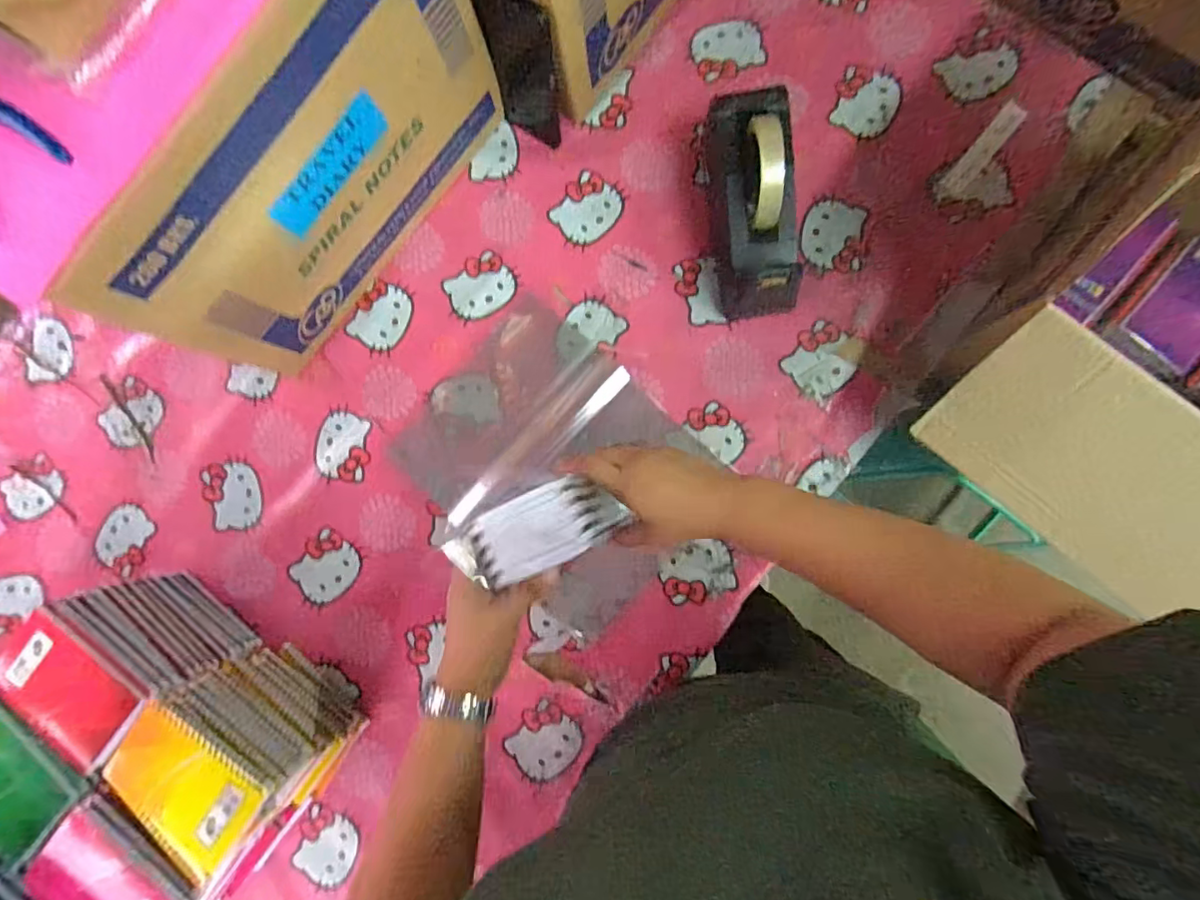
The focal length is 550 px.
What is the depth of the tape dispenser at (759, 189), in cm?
56.2
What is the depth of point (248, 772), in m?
0.488
